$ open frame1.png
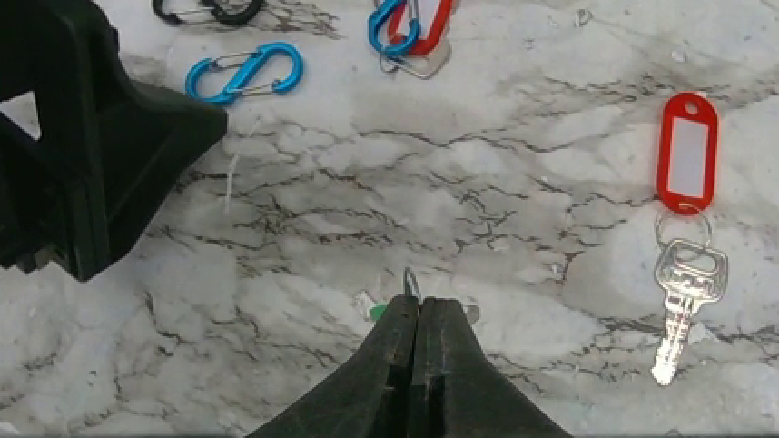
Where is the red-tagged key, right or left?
right
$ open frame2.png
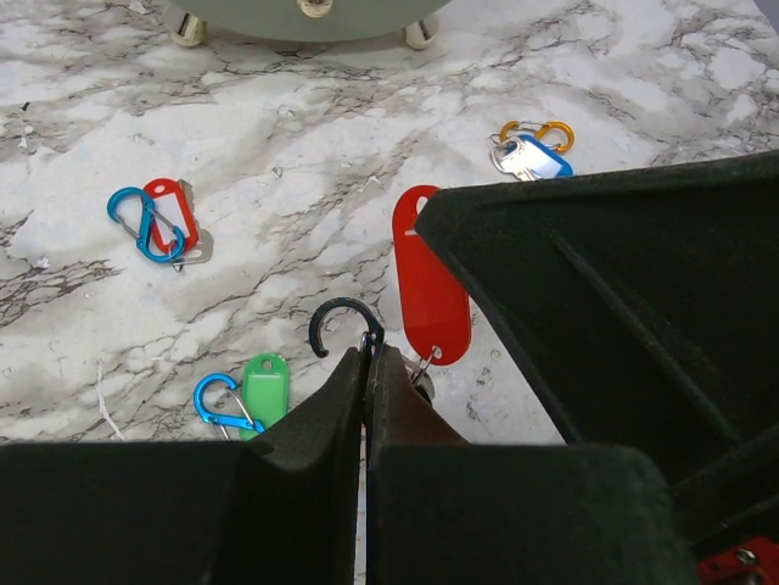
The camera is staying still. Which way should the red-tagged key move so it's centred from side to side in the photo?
right
